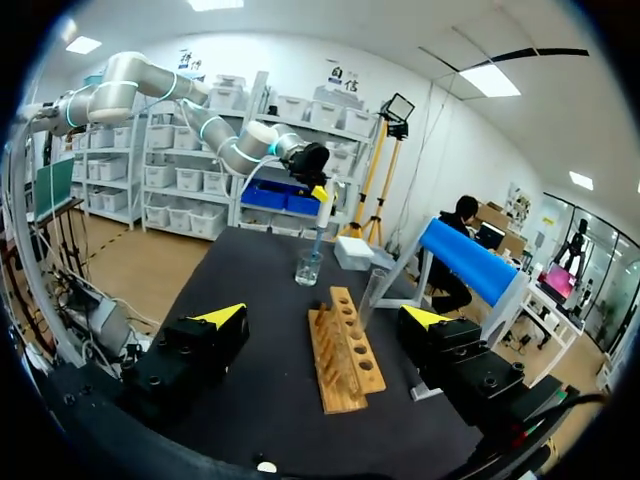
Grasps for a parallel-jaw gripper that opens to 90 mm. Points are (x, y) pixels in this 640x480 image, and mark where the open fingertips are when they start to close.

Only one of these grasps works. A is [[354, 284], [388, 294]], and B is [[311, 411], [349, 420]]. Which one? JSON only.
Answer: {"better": "A", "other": "misses"}

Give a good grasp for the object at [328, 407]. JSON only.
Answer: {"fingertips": [[341, 284], [391, 292]]}

